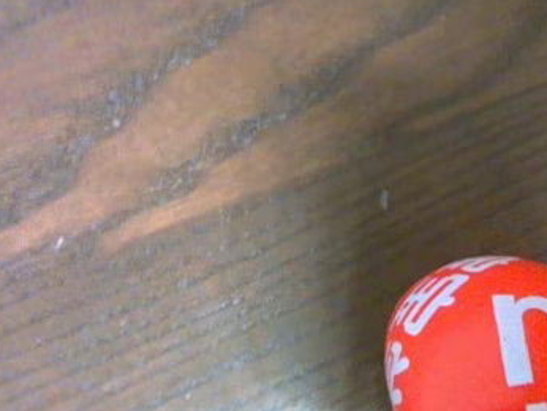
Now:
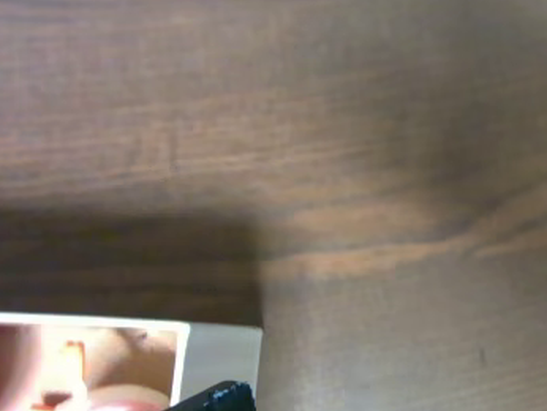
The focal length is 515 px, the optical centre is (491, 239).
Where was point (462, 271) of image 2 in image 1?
[76, 294]
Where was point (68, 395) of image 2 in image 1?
out of view
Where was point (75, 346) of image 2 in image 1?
out of view
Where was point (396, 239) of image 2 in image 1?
out of view
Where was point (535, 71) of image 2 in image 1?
out of view
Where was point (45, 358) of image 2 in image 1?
out of view
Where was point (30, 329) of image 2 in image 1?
out of view
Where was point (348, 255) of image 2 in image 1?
out of view
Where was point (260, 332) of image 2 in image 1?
out of view
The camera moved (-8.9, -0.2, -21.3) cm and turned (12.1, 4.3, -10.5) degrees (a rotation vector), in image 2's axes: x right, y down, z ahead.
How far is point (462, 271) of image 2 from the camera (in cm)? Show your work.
In image 1: (76, 294)
Lens distortion: too large to triangulate
Depth by eye ~ 32.0 cm
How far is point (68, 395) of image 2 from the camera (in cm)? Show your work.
In image 1: out of view, so can't triangulate
Depth by eye ~ 27.4 cm
